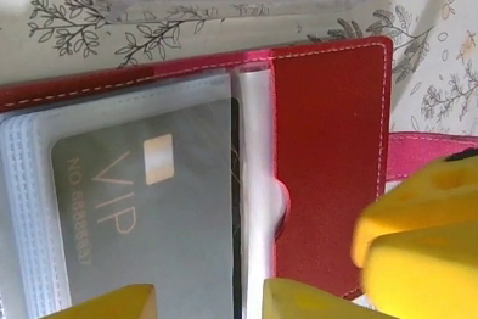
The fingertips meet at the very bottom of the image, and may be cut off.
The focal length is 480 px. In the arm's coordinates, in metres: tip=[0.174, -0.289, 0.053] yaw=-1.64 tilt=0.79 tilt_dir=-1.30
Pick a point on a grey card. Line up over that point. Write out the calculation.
Grey card: at (155, 216)
Going straight down, the gripper lands at: (131, 259)
Error right in the image ≈ 0.007 m
Error up in the image ≈ 0.009 m
Image right, in the arm's axes = (cos(yaw), sin(yaw)) = (cos(-1.64), sin(-1.64)) = (-0.069, -0.998)
Image up, in the arm's axes = (-sin(yaw), cos(yaw)) = (0.998, -0.069)
Move = error right · image right + error up · image up = 0.007 · (-0.069, -0.998) + 0.009 · (0.998, -0.069) = (0.008, -0.008) m
Target = tip + move = (0.174, -0.289) + (0.008, -0.008) = (0.182, -0.297) m
Length of the move = √(0.008² + (-0.008)²) = 0.011 m
Lined up before moving (within 0.02 m)? 0.011 < 0.02, so yes
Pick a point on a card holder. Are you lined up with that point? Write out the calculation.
Card holder: at (331, 144)
Going straight down, the gripper lands at: (131, 259)
Error right in the image ≈ 0.087 m
Error up in the image ≈ 0.012 m
Image right, in the arm's axes = (cos(yaw), sin(yaw)) = (cos(-1.64), sin(-1.64)) = (-0.069, -0.998)
Image up, in the arm's axes = (-sin(yaw), cos(yaw)) = (0.998, -0.069)
Move = error right · image right + error up · image up = 0.087 · (-0.069, -0.998) + 0.012 · (0.998, -0.069) = (0.006, -0.088) m
Target = tip + move = (0.174, -0.289) + (0.006, -0.088) = (0.180, -0.377) m
Length of the move = √(0.006² + (-0.088)²) = 0.088 m
Lined up (within 0.02 m)? 0.088 ≥ 0.02, so no
